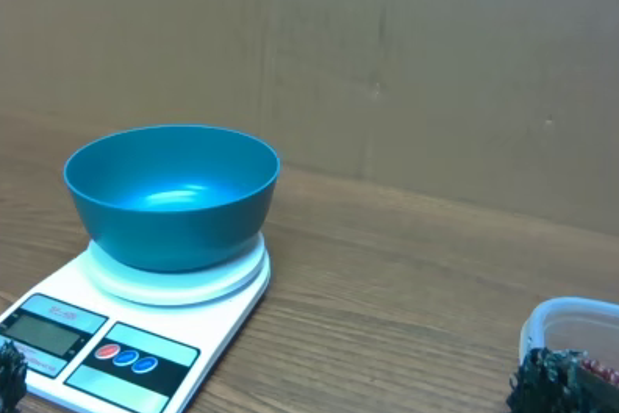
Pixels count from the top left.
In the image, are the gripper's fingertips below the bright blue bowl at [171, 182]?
Yes.
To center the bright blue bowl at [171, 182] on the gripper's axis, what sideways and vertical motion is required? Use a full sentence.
To line the gripper up with the bright blue bowl at [171, 182] in its own frame, it should move 3.9 in to the left and 4.8 in down.
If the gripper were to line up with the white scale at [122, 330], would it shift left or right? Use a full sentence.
With respect to the fingers, the white scale at [122, 330] is located on the left.
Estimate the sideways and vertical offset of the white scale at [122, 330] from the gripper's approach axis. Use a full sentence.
Aligning the claw with the white scale at [122, 330] in the gripper frame takes 4.0 in to the left and 6.3 in down.
